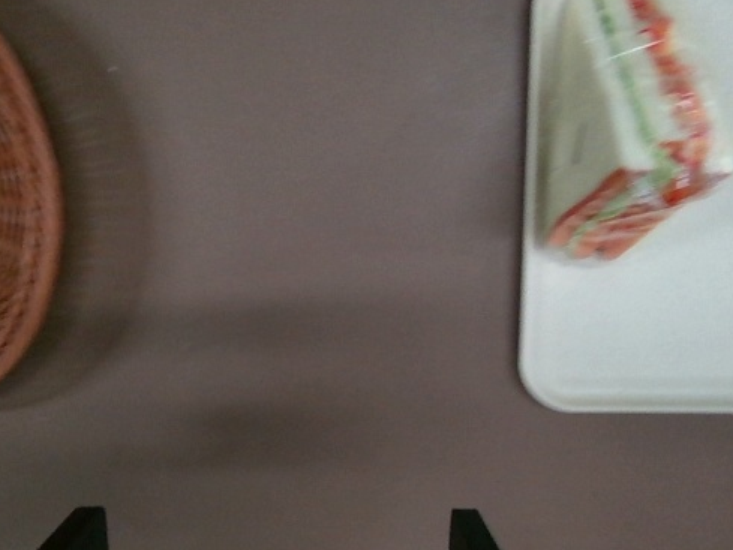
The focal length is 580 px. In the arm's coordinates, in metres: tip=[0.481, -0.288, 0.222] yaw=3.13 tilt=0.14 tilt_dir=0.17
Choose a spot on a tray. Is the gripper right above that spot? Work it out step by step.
Tray: at (682, 339)
Going straight down, the gripper lands at: (353, 346)
Offset right in the picture ≈ 0.198 m
Offset up in the picture ≈ 0.008 m
Picture right, in the arm's axes = (cos(yaw), sin(yaw)) = (cos(3.13), sin(3.13)) = (-1.000, 0.012)
Picture up, in the arm's axes = (-sin(yaw), cos(yaw)) = (-0.012, -1.000)
Move = offset right × picture right + offset up × picture up = 0.198 × (-1.000, 0.012) + 0.008 × (-0.012, -1.000) = (-0.198, -0.006) m
New position = tip + move = (0.481, -0.288) + (-0.198, -0.006) = (0.283, -0.294) m
Distance to move = √((-0.198)² + (-0.006)²) = 0.198 m
Lined up (within 0.02 m)? 0.198 ≥ 0.02, so no
